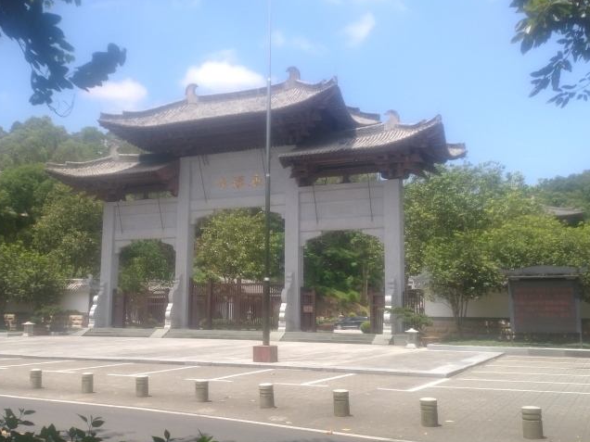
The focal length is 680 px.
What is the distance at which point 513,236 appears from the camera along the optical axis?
28.9 meters

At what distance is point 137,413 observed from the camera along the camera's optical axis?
34.1ft

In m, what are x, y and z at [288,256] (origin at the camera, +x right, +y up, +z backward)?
(-0.29, -1.54, -29.59)

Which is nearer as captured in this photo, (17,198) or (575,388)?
(575,388)

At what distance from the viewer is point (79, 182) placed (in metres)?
33.1

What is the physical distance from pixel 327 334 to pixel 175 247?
30.0 feet

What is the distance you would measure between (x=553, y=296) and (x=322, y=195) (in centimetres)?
981

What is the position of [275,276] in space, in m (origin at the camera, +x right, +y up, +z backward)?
(-1.24, -3.37, -40.95)

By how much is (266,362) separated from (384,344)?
29.4ft

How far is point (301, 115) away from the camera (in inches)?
1129

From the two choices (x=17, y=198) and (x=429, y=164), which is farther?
(x=17, y=198)

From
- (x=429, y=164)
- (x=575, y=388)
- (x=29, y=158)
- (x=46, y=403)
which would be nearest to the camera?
(x=46, y=403)

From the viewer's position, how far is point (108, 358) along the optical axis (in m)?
19.9

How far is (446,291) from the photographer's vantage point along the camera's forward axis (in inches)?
1132

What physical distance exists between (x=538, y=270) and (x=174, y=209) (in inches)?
647

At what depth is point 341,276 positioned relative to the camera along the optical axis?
48532mm

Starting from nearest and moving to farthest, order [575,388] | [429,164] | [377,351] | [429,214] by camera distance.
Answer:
1. [575,388]
2. [377,351]
3. [429,164]
4. [429,214]

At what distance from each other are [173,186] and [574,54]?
85.0 ft

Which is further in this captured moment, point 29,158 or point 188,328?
point 29,158

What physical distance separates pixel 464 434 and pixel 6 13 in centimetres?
760

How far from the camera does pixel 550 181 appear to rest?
65592mm

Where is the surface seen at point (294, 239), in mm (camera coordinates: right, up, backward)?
(-47, -802, -29368)

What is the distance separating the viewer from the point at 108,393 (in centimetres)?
1293
